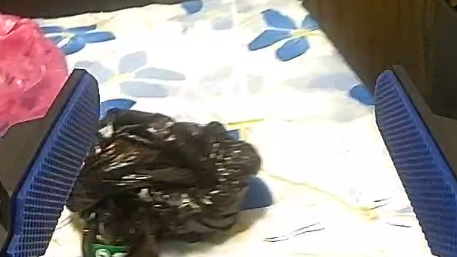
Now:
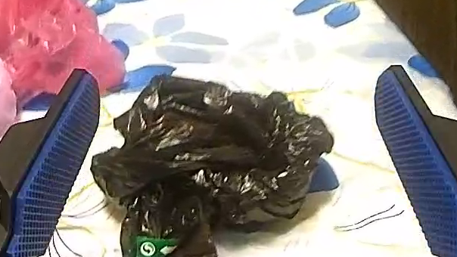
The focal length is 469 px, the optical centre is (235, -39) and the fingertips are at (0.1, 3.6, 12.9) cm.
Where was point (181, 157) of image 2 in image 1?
[128, 177]
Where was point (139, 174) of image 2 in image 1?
[94, 191]
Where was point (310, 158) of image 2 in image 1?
[239, 178]
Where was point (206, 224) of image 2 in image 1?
[151, 234]
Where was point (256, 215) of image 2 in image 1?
[193, 226]
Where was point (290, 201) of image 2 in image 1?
[222, 215]
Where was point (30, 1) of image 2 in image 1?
[5, 44]
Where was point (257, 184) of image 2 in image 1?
[193, 201]
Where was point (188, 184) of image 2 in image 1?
[135, 200]
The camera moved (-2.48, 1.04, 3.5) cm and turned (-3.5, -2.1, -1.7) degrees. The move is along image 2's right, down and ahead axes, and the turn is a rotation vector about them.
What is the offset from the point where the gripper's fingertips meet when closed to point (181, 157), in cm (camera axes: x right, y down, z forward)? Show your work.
Same point in image 1: (128, 177)
Lens distortion: too large to triangulate
Depth ≈ 17.9 cm
Right of the camera ≈ -2.2 cm
Down from the camera ≈ 8.0 cm
Offset = (right, down, depth) - fingertips = (-2.2, 8.0, 17.9) - (0.1, 3.6, 12.9) = (-2.3, 4.4, 5.0) cm
Between the fingers? no
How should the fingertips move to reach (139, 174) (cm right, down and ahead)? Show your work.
Same point in image 1: (94, 191)
Lens distortion: too large to triangulate
Depth ≈ 17.6 cm
Right of the camera ≈ -3.9 cm
Down from the camera ≈ 8.8 cm
Offset = (right, down, depth) - fingertips = (-3.9, 8.8, 17.6) - (0.1, 3.6, 12.9) = (-4.0, 5.2, 4.7) cm
Between the fingers? no
